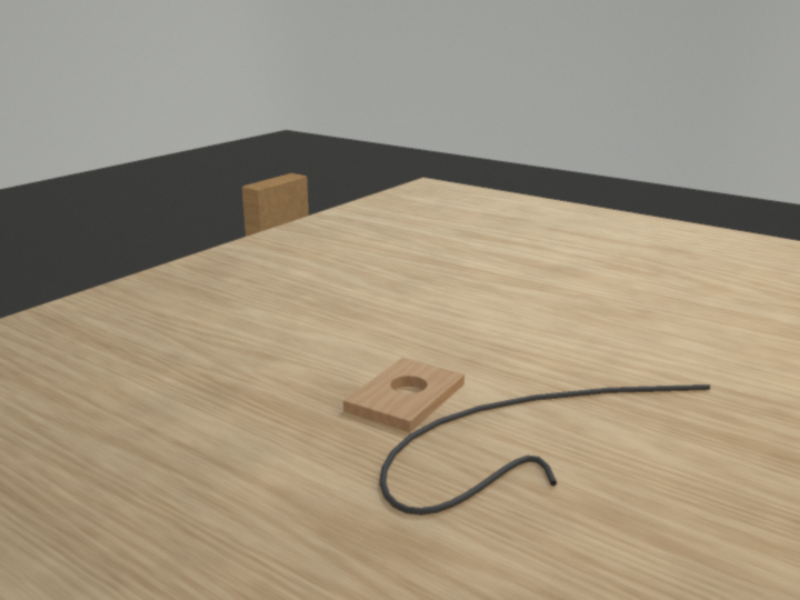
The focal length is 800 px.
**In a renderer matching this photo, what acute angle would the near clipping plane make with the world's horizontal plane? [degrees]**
68 deg

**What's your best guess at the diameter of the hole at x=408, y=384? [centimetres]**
3.1 centimetres

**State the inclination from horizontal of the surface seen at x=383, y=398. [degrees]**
0 deg

